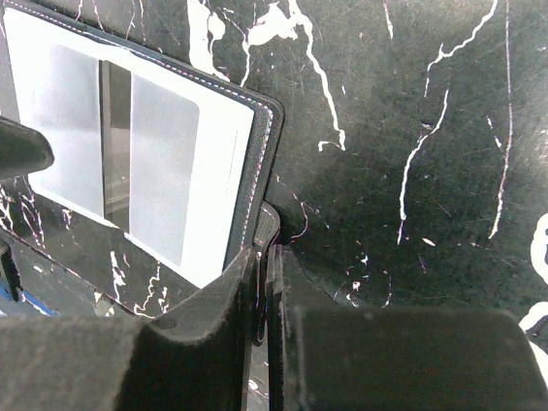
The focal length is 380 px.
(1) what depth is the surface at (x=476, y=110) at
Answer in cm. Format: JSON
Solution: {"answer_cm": 10.6}
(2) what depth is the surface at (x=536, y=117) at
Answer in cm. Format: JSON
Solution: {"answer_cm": 9.9}
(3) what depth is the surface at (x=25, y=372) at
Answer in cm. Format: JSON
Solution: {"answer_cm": 3.1}
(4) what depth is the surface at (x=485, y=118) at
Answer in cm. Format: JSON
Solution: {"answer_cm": 10.5}
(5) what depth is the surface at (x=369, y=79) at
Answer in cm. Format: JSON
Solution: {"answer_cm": 11.8}
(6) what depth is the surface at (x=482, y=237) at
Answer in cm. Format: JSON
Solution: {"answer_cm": 11.8}
